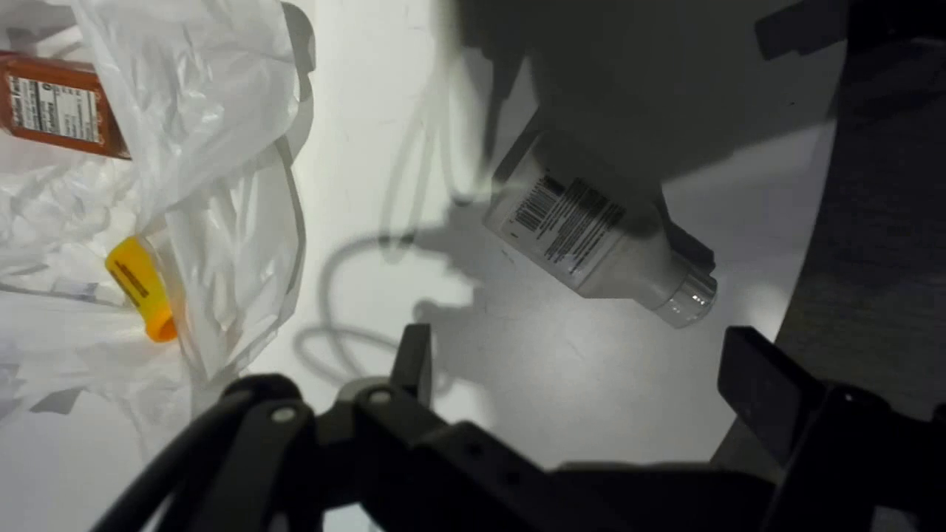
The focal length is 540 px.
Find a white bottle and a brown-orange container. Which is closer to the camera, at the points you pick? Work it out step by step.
White bottle: pixel (570, 221), depth ≈ 24.2 cm
Brown-orange container: pixel (55, 111), depth ≈ 28.9 cm
Compare the depths: 24.2 < 28.9
Closer: white bottle
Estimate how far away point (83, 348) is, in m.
0.37
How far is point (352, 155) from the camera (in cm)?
30.9
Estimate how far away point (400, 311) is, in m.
0.34
